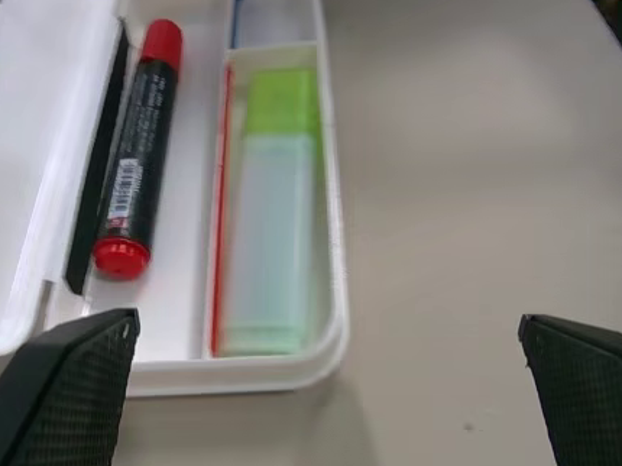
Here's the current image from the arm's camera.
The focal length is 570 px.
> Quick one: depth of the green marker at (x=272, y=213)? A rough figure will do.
It's about 19cm away.
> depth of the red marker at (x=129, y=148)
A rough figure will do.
The red marker at (x=129, y=148) sits about 20cm away.
